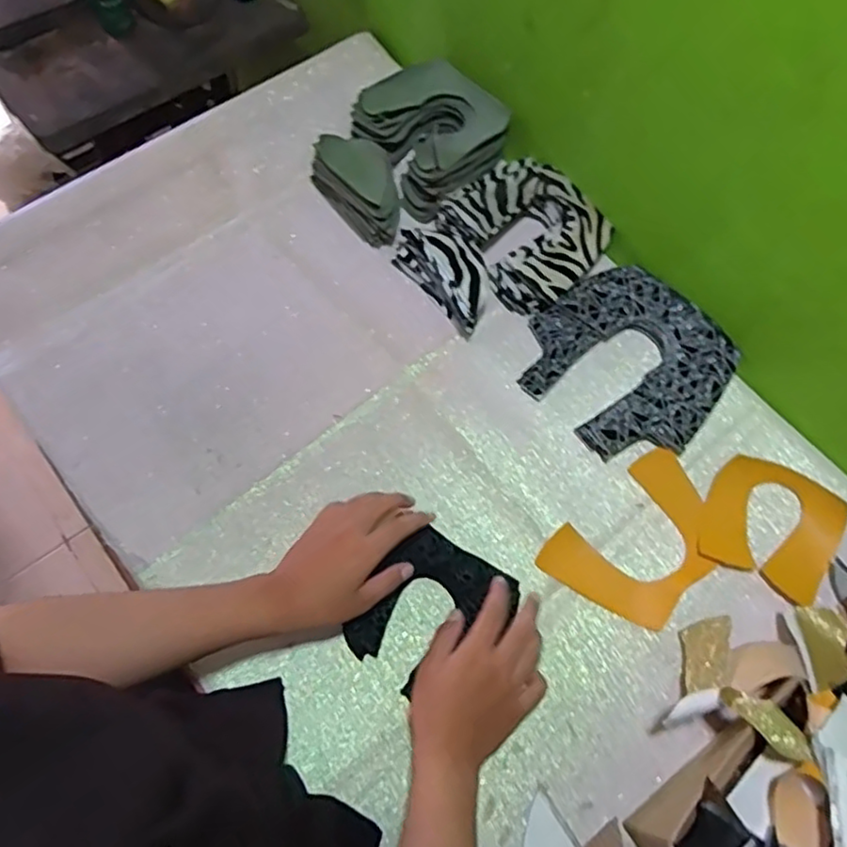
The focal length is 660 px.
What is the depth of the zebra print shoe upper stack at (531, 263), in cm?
72.8
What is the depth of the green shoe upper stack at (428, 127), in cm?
77.5
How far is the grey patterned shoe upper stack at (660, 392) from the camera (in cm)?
67.8
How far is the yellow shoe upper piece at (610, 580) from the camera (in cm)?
61.5
